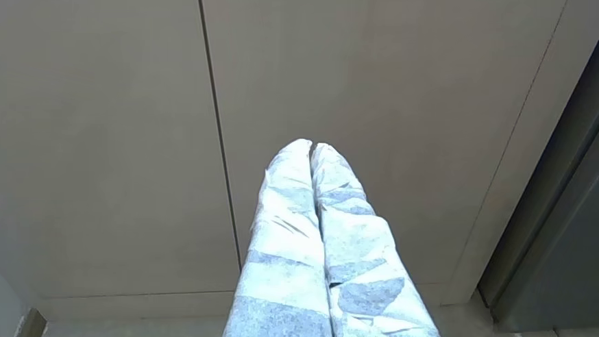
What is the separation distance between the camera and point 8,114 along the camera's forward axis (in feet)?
2.159

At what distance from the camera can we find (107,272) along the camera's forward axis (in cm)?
96.2

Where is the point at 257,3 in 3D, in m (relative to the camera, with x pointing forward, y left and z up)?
(0.583, 0.055, 0.211)

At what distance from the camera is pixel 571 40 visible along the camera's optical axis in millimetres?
662

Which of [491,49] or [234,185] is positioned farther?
[234,185]

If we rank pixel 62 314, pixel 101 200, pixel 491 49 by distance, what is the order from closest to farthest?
pixel 491 49, pixel 101 200, pixel 62 314

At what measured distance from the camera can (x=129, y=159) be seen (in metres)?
0.744

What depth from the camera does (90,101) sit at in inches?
25.86

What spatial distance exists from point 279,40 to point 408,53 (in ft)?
0.603

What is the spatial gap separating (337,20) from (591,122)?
438 millimetres

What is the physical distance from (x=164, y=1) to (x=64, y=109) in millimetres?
240

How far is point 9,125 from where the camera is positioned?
2.198ft

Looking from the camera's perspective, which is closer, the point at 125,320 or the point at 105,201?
the point at 105,201

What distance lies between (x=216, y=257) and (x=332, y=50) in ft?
1.726

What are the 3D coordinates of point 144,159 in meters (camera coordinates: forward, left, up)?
(0.748, 0.261, 0.016)

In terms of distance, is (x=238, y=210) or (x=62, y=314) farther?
(x=62, y=314)

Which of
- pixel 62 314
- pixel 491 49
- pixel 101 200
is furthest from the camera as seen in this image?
pixel 62 314

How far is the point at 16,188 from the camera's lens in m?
0.762

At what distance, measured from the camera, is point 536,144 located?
797 millimetres

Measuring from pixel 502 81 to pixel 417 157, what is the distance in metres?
0.176

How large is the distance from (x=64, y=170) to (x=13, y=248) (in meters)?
0.275

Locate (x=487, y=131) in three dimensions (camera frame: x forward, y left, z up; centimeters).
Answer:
(76.5, -30.6, 6.1)

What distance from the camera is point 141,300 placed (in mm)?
1050
